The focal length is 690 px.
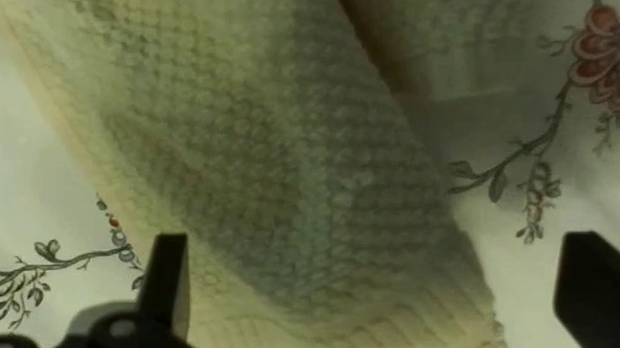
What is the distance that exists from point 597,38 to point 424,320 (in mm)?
98

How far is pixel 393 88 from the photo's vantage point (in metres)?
0.164

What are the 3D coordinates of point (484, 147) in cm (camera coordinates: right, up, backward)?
(5.0, 0.8, -20.6)

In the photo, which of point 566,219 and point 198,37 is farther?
point 566,219

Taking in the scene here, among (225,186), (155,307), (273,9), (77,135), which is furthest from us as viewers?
(77,135)

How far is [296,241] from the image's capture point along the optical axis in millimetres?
162

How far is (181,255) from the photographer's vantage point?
14.2 centimetres

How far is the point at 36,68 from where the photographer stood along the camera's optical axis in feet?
0.667

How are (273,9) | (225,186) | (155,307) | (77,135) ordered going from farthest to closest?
(77,135) → (225,186) → (273,9) → (155,307)

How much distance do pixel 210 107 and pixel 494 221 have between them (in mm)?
99

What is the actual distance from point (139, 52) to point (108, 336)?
75 millimetres

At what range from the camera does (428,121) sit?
0.666ft

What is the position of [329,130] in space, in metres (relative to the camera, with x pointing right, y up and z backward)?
(0.004, 0.009, -0.150)

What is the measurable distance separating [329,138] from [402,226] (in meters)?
0.027

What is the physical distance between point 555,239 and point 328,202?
9.3cm

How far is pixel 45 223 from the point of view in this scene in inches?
8.64

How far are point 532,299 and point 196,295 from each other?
0.103 metres

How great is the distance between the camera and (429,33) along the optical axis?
15.3 centimetres

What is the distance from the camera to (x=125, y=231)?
207 mm

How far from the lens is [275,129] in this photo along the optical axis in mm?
154

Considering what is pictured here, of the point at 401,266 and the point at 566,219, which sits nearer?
the point at 401,266

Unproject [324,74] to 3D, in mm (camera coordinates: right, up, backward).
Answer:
(3, 21, -148)

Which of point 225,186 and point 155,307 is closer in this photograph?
point 155,307
